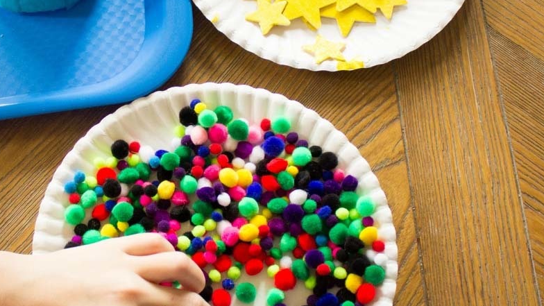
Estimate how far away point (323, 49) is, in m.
0.57
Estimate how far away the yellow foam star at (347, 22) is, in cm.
58.7
